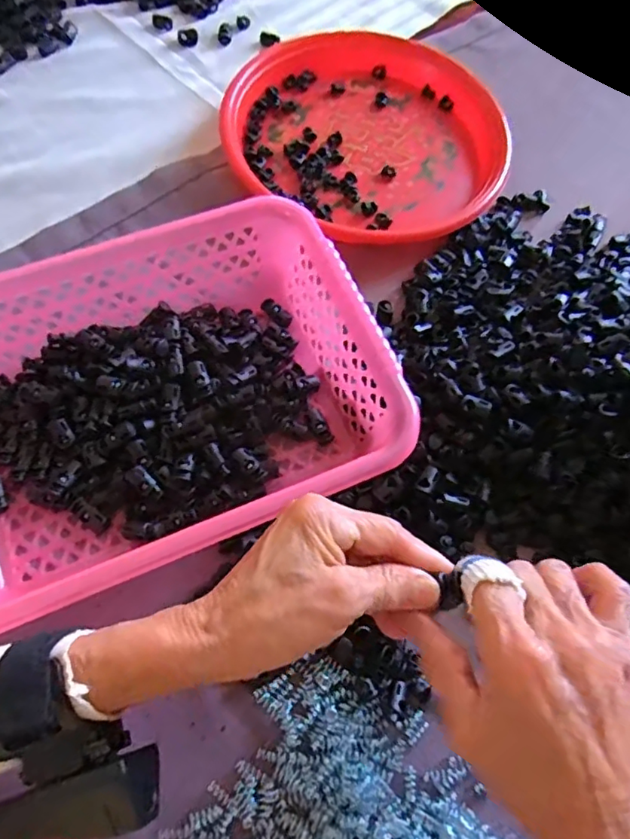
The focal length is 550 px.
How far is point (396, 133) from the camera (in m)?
0.486
